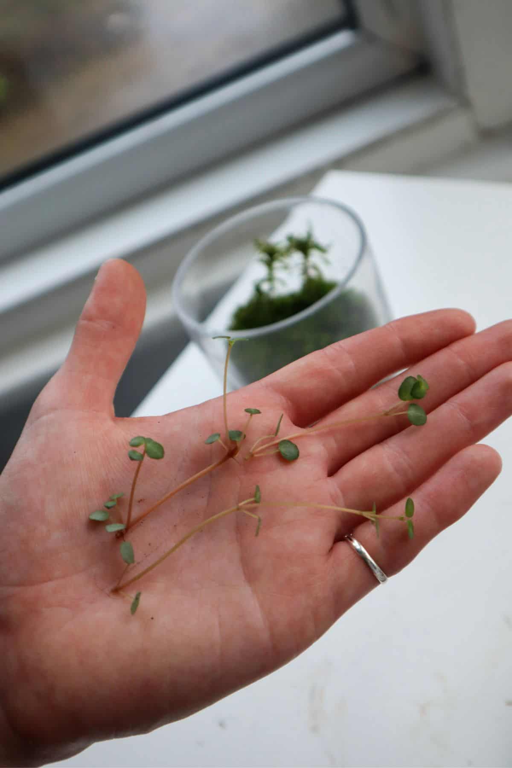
The clear glass vase at (278,289) has a width of 9.2 cm.
A gripper closing on the pale green stem at (328,506) needs an opening of about 0.1 cm.
In the real world, the longest dimension of the pale green stem at (328,506) is about 5.4 cm.
